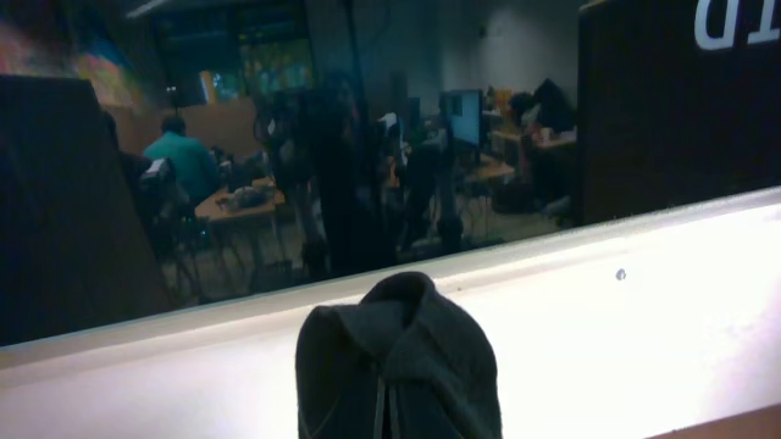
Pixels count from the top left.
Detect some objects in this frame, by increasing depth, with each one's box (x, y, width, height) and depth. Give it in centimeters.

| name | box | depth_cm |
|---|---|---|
| computer monitor | [443, 90, 40, 73] | 49.7 |
| wooden desk | [195, 178, 92, 115] | 49.9 |

